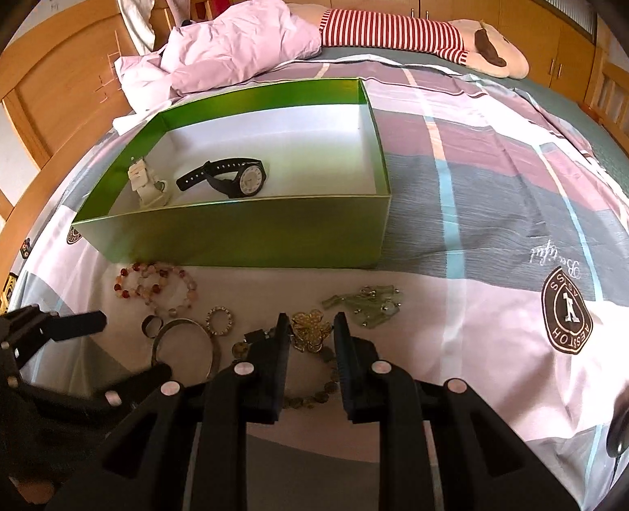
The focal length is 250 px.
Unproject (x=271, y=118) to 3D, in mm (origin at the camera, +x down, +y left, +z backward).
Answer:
(-169, 53, -272)

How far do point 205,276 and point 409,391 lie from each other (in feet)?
0.56

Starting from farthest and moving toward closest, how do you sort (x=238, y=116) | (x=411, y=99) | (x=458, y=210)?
(x=411, y=99)
(x=238, y=116)
(x=458, y=210)

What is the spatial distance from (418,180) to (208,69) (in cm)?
51.2

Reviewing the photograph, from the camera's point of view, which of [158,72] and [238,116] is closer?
[238,116]

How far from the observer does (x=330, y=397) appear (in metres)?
0.13

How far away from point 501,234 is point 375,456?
0.20 meters

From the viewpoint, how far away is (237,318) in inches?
6.53

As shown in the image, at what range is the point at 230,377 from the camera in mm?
68

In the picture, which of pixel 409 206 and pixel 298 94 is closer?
pixel 409 206

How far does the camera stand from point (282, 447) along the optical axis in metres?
0.12

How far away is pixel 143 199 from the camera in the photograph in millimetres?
208

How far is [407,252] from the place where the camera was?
7.14 inches

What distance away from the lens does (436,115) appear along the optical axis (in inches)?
11.99

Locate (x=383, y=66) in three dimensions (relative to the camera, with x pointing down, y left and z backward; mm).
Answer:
(-443, -161, -450)

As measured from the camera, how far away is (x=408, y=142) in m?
0.26

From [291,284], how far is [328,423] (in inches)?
3.83

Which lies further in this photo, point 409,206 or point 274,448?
point 409,206

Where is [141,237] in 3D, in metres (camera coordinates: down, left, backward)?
(-0.014, 0.133, -0.160)

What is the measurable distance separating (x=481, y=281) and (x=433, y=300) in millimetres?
46

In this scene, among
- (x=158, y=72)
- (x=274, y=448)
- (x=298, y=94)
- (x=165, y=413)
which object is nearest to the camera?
(x=165, y=413)

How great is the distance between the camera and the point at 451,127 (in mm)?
282

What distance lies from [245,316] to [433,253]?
0.477 ft
